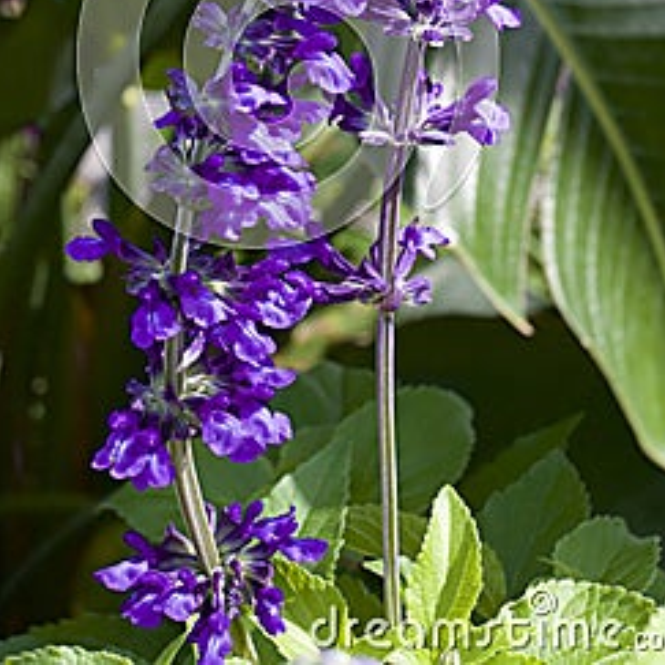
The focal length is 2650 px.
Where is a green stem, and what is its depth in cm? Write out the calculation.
Position in the image: (392, 343)
Edge pixels: (392, 628), (414, 42)
Size in the image = √((414 − 392)² + (628 − 42)²) = 586 px
Actual size ≈ 18.4 cm
Distance = focal length × actual size / size in the image = 2650 × 18.4 / 586 = 83.2 cm
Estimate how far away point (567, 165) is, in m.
1.23
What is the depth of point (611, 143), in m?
1.22
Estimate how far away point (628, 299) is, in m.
1.20
